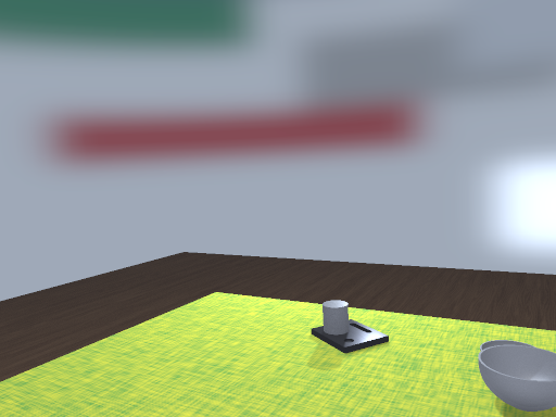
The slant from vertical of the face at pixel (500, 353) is 5 degrees.
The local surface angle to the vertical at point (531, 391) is 9 degrees.
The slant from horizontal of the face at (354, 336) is 1 degree.
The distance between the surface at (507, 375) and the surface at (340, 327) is 27.0 centimetres.
